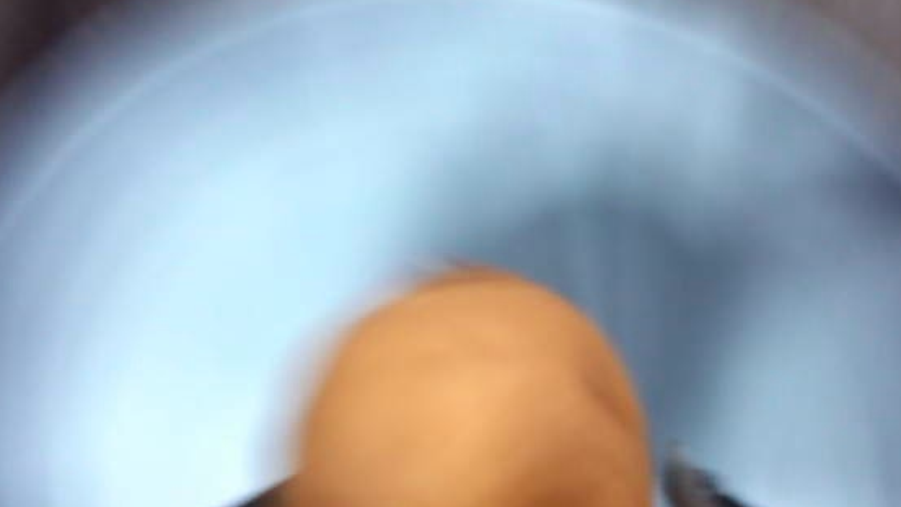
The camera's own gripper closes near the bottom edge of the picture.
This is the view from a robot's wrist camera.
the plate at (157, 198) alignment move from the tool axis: 6 centimetres to the left; 5 centimetres up.
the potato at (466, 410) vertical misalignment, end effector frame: 3 centimetres up.
